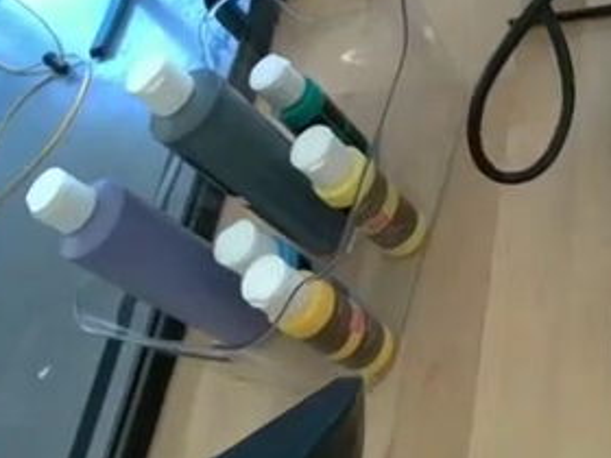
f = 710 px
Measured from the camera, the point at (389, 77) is 54 centimetres away.
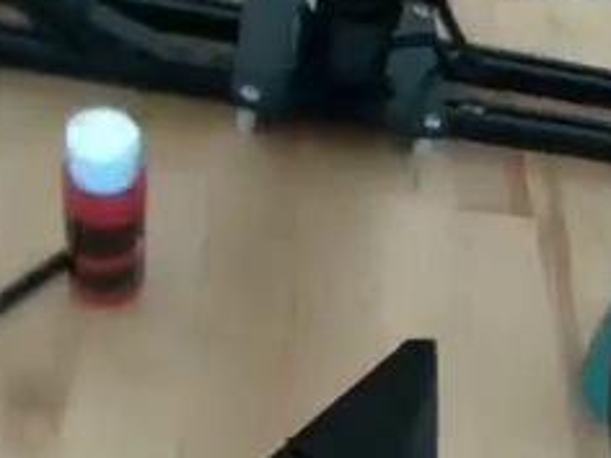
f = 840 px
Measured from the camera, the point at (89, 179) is 35 centimetres away.
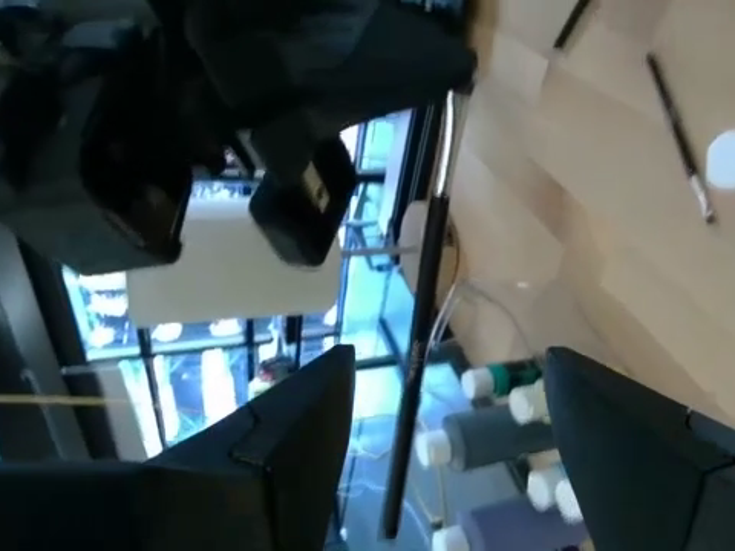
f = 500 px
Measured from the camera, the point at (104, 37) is 16 centimetres away.
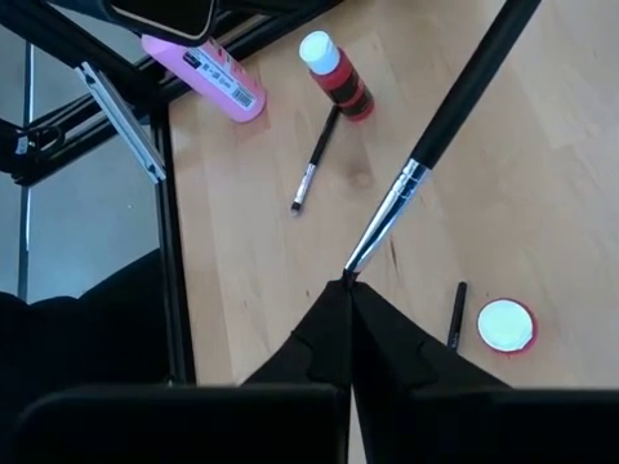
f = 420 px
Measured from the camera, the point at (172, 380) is 44 centimetres away.
